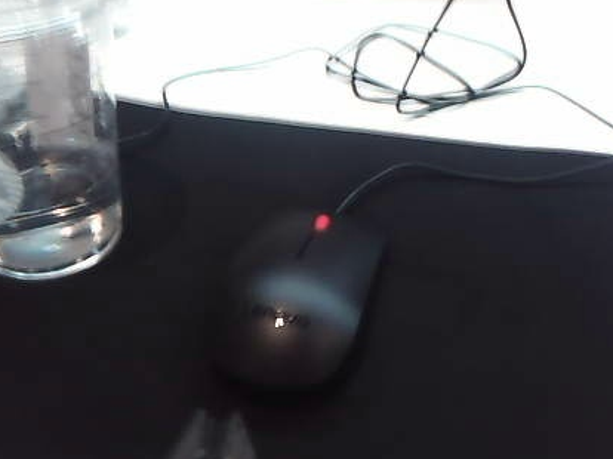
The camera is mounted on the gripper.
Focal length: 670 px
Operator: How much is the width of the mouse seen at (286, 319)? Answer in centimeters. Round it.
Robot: 6 cm
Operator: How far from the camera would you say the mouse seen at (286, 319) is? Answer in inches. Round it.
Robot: 10 in
